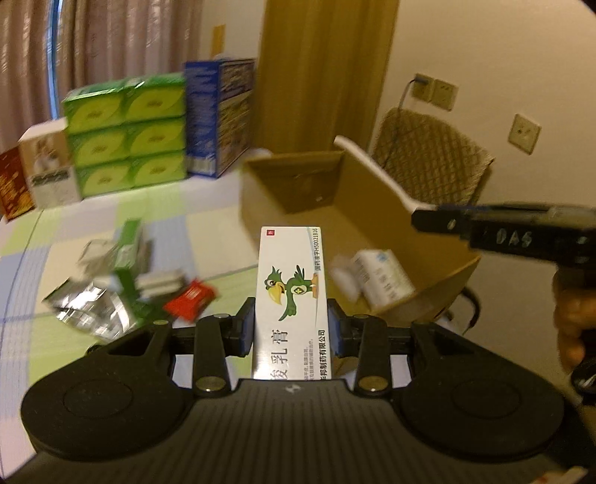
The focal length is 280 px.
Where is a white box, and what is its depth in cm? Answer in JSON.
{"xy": [290, 313], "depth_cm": 13.6}
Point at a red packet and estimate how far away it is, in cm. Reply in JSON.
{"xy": [187, 306], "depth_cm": 33.0}
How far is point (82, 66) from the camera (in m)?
0.858
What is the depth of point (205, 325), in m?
0.093
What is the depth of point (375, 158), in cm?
92.9
